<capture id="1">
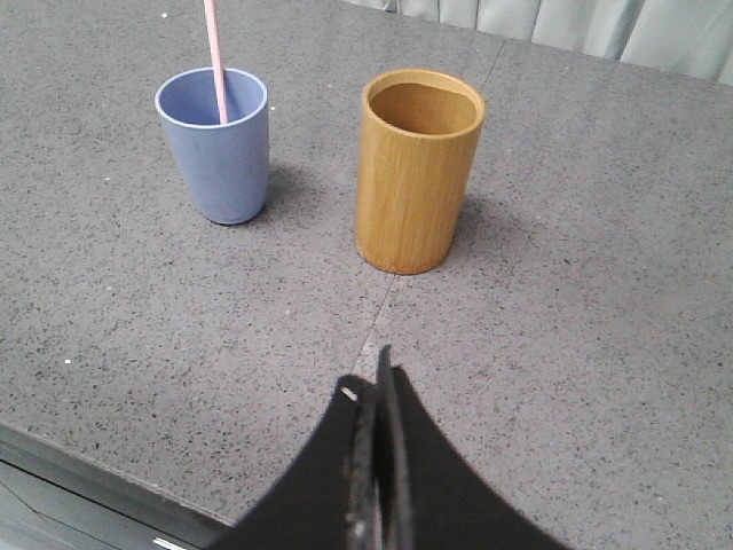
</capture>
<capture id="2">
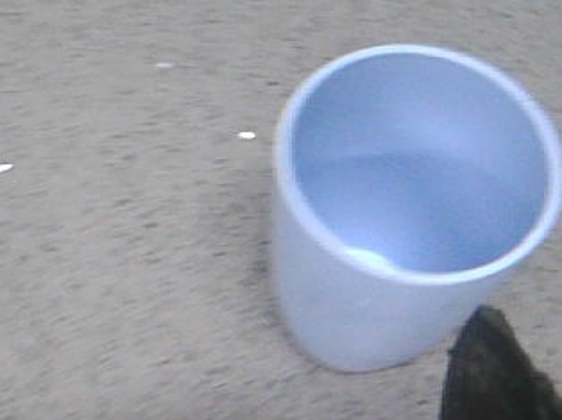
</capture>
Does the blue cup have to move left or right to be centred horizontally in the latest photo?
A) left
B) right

A

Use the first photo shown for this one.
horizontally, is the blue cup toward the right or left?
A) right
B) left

B

